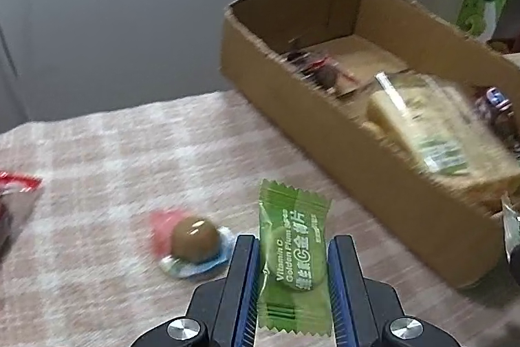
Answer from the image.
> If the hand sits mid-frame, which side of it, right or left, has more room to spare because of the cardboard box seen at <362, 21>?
left
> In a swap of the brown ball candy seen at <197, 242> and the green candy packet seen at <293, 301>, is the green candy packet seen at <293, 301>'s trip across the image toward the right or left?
left
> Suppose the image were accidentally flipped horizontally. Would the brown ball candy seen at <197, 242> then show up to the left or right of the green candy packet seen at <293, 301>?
right
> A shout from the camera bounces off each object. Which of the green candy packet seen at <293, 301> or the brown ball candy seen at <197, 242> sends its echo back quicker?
the green candy packet
